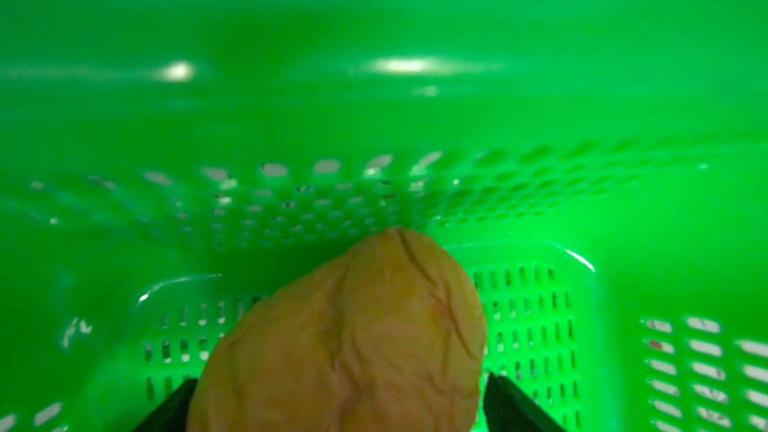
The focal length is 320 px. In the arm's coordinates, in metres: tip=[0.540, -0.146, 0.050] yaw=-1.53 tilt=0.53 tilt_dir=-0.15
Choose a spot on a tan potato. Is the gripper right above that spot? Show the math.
Tan potato: at (336, 397)
Where the gripper would land: (341, 398)
Gap right in the picture: about -0.004 m
Gap up in the picture: about 0.011 m
Picture right, in the arm's axes = (cos(yaw), sin(yaw)) = (cos(-1.53), sin(-1.53)) = (0.041, -0.999)
Picture up, in the arm's axes = (-sin(yaw), cos(yaw)) = (0.999, 0.041)
Move = gap right * picture right + gap up * picture up = -0.004 * (0.041, -0.999) + 0.011 * (0.999, 0.041) = (0.011, 0.004) m
Target = tip + move = (0.540, -0.146) + (0.011, 0.004) = (0.551, -0.142) m
Length of the move = sqrt(0.011^2 + 0.004^2) = 0.012 m
Lined up (within 0.02 m)? 0.012 < 0.02, so yes
